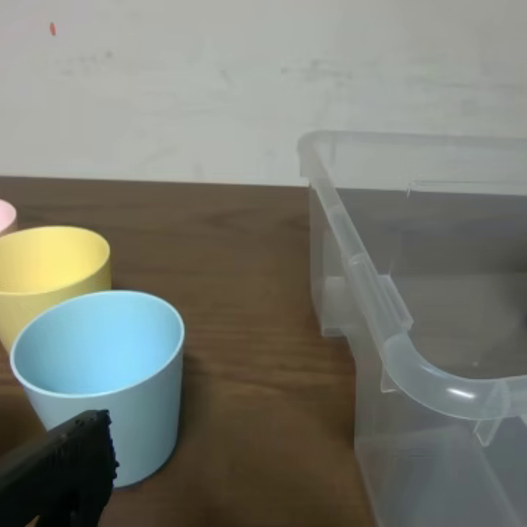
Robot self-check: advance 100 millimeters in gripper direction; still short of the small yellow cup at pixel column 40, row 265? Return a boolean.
true
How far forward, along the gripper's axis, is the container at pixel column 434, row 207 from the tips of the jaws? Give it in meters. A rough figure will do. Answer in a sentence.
The approach depth from the fingertips to the container at pixel column 434, row 207 is about 0.33 meters.
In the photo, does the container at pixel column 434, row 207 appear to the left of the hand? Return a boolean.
false
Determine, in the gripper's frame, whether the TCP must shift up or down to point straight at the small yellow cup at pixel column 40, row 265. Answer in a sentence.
In gripper coordinates, the vertical direction toward the small yellow cup at pixel column 40, row 265 is down.
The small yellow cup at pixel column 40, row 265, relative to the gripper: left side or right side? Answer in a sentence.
Aligning the TCP with the small yellow cup at pixel column 40, row 265 requires a shift to the left.
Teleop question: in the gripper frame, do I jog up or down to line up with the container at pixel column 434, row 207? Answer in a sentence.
In the tool frame, the vertical direction toward the container at pixel column 434, row 207 is down.
